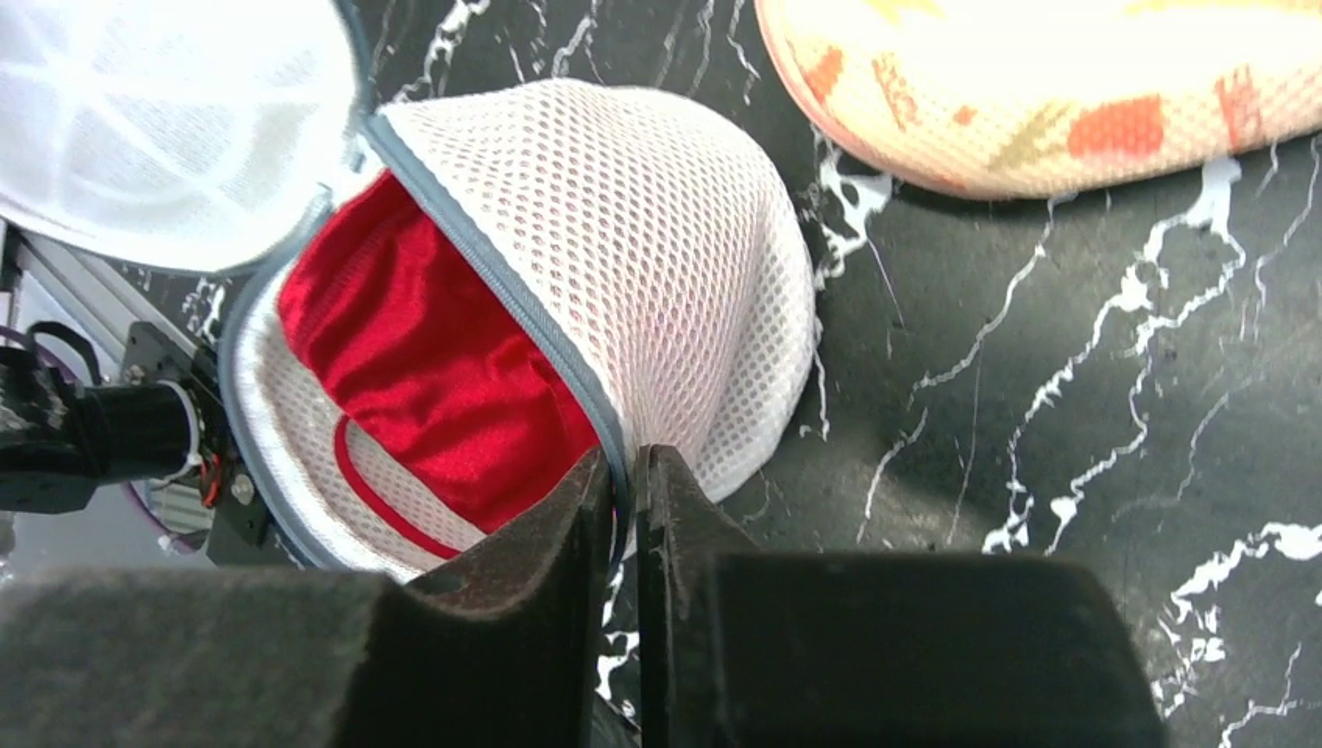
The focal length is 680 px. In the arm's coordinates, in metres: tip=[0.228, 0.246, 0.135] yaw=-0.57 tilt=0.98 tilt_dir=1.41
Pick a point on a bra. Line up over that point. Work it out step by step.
Bra: pixel (421, 359)
Where the gripper would land: (770, 428)
Offset right in the picture: about -0.093 m
Offset up in the picture: about 0.023 m
Picture right, in the arm's axes = (cos(yaw), sin(yaw)) = (cos(-0.57), sin(-0.57)) = (0.842, -0.540)
Picture up, in the arm's axes = (-sin(yaw), cos(yaw)) = (0.540, 0.842)
Move = offset right * picture right + offset up * picture up = -0.093 * (0.842, -0.540) + 0.023 * (0.540, 0.842) = (-0.066, 0.070) m
Target = tip + move = (0.228, 0.246) + (-0.066, 0.070) = (0.162, 0.316) m
Length of the move = sqrt((-0.066)^2 + 0.070^2) = 0.096 m
Lined up already (within 0.02 m)? 0.096 >= 0.02, so no
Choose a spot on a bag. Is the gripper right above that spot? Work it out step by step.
Bag: pixel (655, 234)
Where the gripper would land: (770, 428)
Offset right in the picture: about 0.000 m
Offset up in the picture: about 0.051 m
Picture right, in the arm's axes = (cos(yaw), sin(yaw)) = (cos(-0.57), sin(-0.57)) = (0.842, -0.540)
Picture up, in the arm's axes = (-sin(yaw), cos(yaw)) = (0.540, 0.842)
Move = offset right * picture right + offset up * picture up = 0.000 * (0.842, -0.540) + 0.051 * (0.540, 0.842) = (0.028, 0.043) m
Target = tip + move = (0.228, 0.246) + (0.028, 0.043) = (0.256, 0.289) m
Length of the move = sqrt(0.028^2 + 0.043^2) = 0.051 m
Lined up (within 0.02 m)? 0.051 >= 0.02, so no
